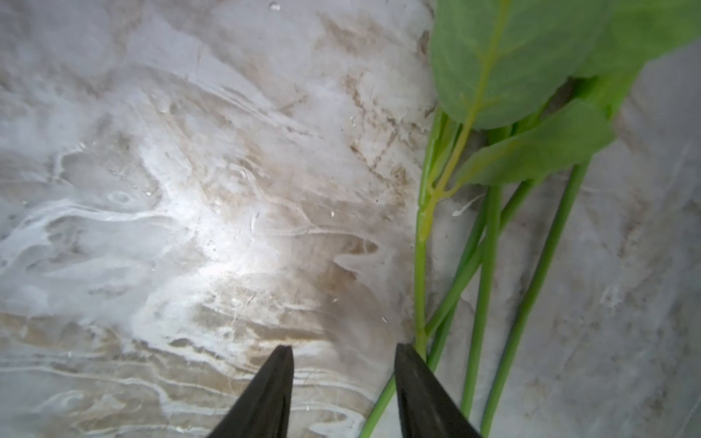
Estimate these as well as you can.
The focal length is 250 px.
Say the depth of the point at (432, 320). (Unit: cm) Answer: 12.7 cm
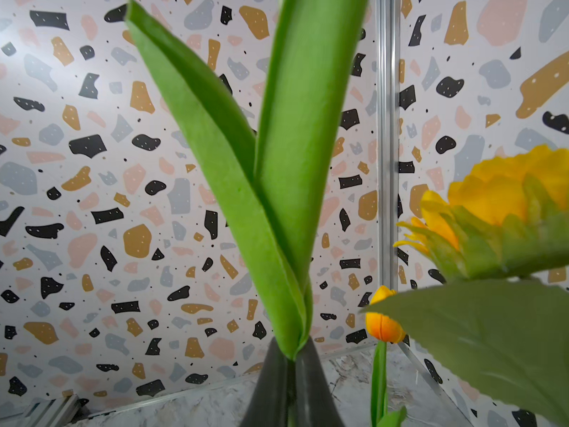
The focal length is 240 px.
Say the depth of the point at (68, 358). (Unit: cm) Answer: 51.6 cm
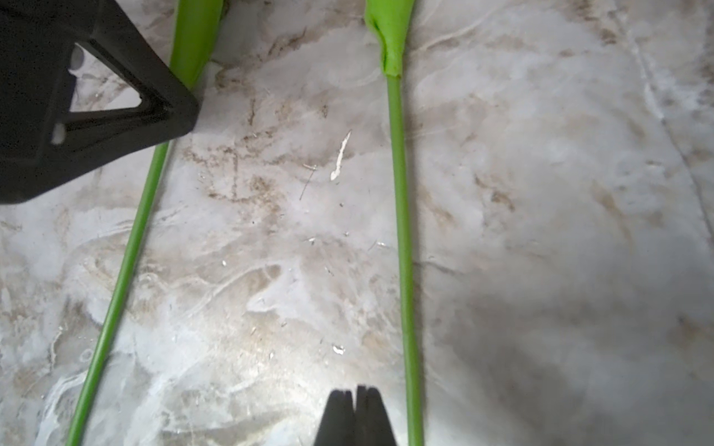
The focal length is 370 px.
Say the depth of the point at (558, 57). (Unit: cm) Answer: 12.1 cm
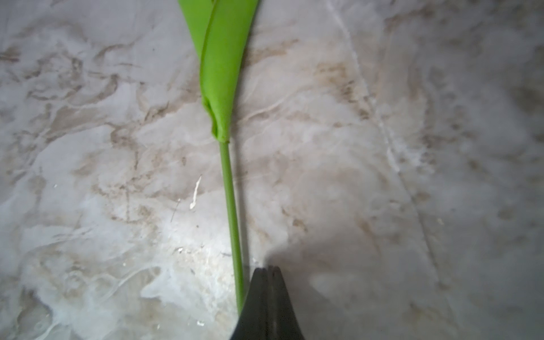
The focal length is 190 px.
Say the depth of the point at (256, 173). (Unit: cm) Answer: 10.2 cm
